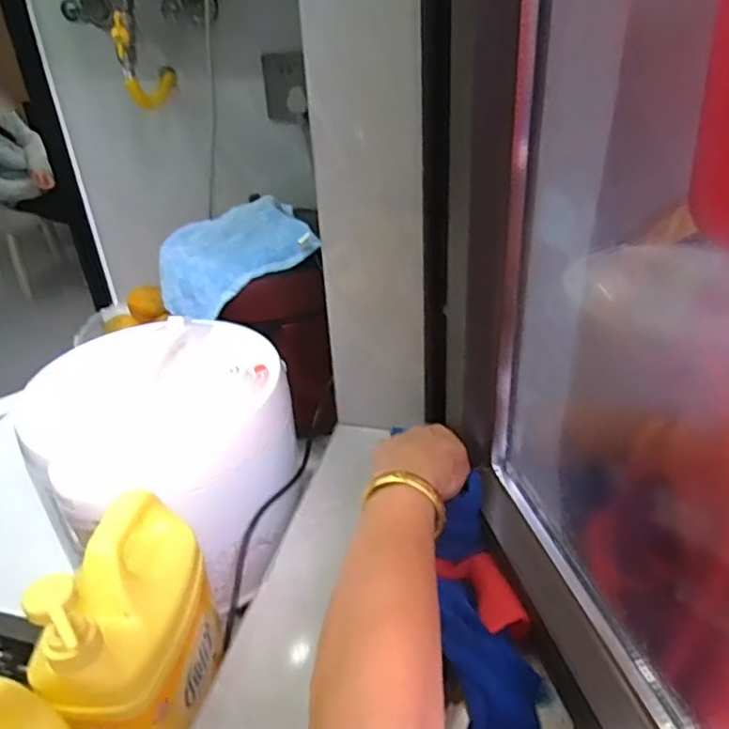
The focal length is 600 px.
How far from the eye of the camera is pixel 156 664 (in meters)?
0.408

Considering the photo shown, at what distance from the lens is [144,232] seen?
108.4 cm

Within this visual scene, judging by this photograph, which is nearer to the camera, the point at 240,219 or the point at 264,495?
the point at 264,495

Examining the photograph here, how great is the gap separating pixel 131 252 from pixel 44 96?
279 mm

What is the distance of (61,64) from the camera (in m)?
0.938

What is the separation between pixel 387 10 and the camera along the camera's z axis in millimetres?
438

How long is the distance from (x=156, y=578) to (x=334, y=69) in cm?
41.6

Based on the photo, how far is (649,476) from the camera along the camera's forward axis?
0.488 metres

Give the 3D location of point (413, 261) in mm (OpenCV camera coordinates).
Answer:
(43, -91, 530)

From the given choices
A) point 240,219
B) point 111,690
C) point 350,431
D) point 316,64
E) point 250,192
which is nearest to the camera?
point 111,690

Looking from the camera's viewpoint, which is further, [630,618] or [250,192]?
[250,192]

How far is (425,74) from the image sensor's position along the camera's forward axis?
17.50 inches

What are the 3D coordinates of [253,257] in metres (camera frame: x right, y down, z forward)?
(-0.135, -0.129, 0.728)

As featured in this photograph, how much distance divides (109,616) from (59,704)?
0.055 meters

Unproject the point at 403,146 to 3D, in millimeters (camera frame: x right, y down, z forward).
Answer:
(32, -177, 487)

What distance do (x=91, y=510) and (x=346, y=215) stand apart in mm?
331

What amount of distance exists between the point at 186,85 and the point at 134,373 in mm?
529

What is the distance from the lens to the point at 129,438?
1.789ft

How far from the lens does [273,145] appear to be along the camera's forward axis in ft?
3.022

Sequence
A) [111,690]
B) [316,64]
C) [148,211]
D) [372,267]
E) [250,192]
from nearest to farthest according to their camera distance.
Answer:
1. [111,690]
2. [316,64]
3. [372,267]
4. [250,192]
5. [148,211]

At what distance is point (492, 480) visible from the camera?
0.528m

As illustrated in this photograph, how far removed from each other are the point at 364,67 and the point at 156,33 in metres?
0.563

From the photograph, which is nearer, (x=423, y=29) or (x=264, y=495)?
(x=423, y=29)
